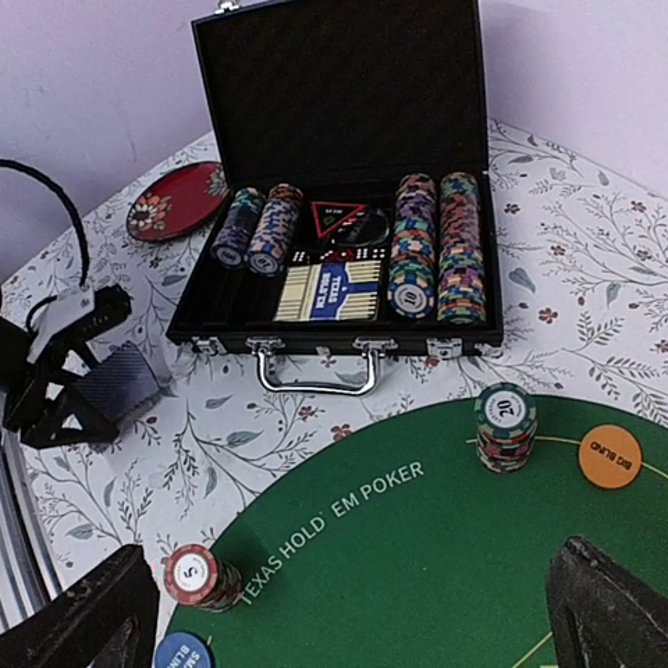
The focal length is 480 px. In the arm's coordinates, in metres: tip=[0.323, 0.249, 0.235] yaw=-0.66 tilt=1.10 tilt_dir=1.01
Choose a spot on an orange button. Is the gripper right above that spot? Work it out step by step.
Orange button: pixel (611, 458)
Spot straight below the gripper: (419, 616)
Offset right in the picture ≈ 0.147 m
Offset up in the picture ≈ 0.089 m
Picture right, in the arm's axes = (cos(yaw), sin(yaw)) = (cos(-0.66), sin(-0.66)) = (0.790, -0.613)
Picture up, in the arm's axes = (-sin(yaw), cos(yaw)) = (0.613, 0.790)
Move = offset right × picture right + offset up × picture up = 0.147 × (0.790, -0.613) + 0.089 × (0.613, 0.790) = (0.171, -0.020) m
Target = tip + move = (0.323, 0.249) + (0.171, -0.020) = (0.494, 0.229) m
Length of the move = √(0.171² + (-0.020)²) = 0.172 m
Lined up (within 0.02 m)? 0.172 ≥ 0.02, so no
